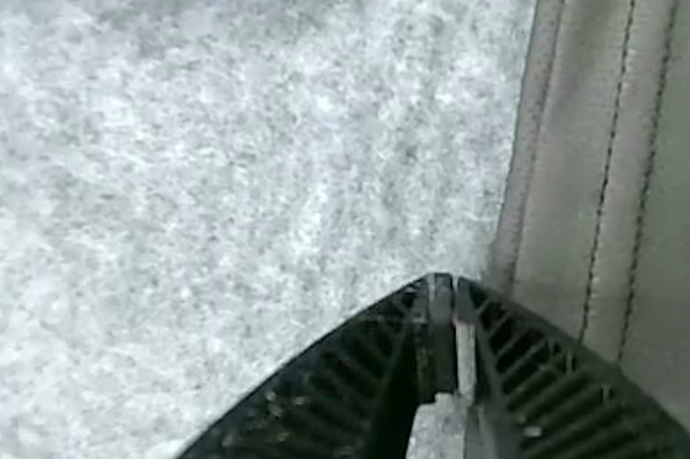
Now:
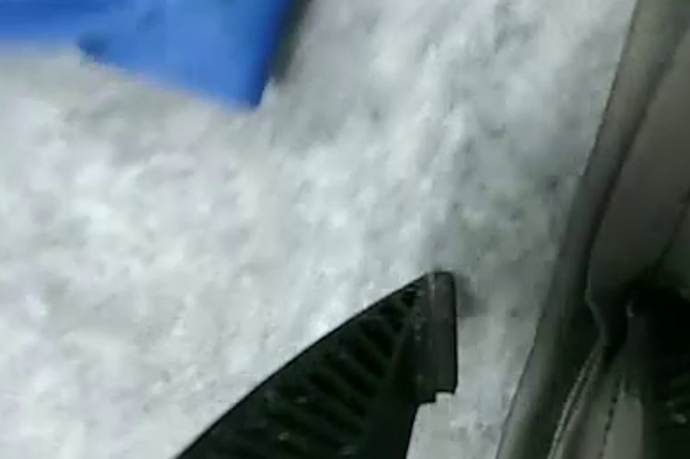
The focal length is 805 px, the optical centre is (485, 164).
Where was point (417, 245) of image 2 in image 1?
[394, 130]
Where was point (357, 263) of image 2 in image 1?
[339, 147]
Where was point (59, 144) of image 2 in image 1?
[89, 43]
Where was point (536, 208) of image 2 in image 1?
[499, 83]
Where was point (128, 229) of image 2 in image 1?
[137, 123]
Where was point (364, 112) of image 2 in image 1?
[346, 3]
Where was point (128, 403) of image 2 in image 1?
[115, 317]
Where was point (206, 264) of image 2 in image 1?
[203, 157]
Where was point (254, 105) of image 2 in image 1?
out of view
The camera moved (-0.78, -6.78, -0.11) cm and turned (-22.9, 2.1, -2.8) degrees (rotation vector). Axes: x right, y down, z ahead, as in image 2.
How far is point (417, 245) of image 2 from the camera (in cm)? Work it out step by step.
Same point in image 1: (394, 130)
Lens distortion: small
Without the rotation = (394, 130) rotated by (22.9, -2.1, 2.8) degrees = (363, -224)
Disparity in y = -224 - 245 = -469 px
Pixels from centre = -224 - 164 = -388 px
Depth = (focal length * move down - pixels from centre * move ahead) / disparity = (805 * (-6.78) - (-388) * (-0.11)) / (-469) = (-5457.9 - 42.68) / (-469) = -5500.58 / (-469) = 11.7 cm
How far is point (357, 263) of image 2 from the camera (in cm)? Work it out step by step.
Same point in image 1: (339, 147)
Lens distortion: small
Without the rotation = (339, 147) rotated by (22.9, -2.1, 2.8) degrees = (302, -207)
Disparity in y = -207 - 263 = -470 px
Pixels from centre = -207 - 164 = -371 px
Depth = (focal length * move down - pixels from centre * move ahead) / disparity = (805 * (-6.78) - (-371) * (-0.11)) / (-470) = (-5457.9 - 40.81) / (-470) = -5498.71 / (-470) = 11.7 cm
